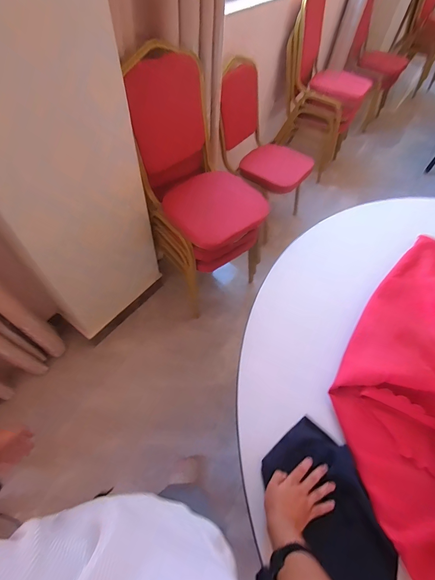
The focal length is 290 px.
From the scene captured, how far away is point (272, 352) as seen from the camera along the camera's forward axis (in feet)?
2.691

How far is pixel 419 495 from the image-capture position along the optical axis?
0.594m

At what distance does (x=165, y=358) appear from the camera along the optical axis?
1603 mm

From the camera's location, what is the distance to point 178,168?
1.446 m

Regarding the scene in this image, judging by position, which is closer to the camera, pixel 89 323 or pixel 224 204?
pixel 224 204

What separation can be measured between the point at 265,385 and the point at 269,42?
7.270ft

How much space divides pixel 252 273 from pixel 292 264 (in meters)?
0.772

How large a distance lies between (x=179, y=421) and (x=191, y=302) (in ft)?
2.243

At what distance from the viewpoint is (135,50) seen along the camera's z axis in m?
1.036

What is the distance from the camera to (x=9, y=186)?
0.972m

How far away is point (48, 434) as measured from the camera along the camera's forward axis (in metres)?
1.295

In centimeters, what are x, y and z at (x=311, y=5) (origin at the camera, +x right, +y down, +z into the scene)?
(59.3, -178.6, 181.3)

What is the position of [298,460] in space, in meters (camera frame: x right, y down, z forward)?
(0.183, 0.387, 0.658)

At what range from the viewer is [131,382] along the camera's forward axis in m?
1.514

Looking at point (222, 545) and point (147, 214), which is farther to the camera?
point (147, 214)

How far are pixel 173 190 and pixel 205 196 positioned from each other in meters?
0.155

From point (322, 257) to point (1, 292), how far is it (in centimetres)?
130.0

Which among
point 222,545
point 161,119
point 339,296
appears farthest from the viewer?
point 161,119

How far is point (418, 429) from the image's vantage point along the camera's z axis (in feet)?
2.209

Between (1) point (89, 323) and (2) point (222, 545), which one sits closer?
(2) point (222, 545)

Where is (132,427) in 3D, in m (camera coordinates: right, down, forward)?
(-0.399, 0.647, 1.364)

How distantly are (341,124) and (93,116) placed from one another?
74.48 inches

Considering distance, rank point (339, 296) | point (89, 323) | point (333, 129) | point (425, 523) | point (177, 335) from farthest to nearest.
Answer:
point (333, 129), point (177, 335), point (89, 323), point (339, 296), point (425, 523)
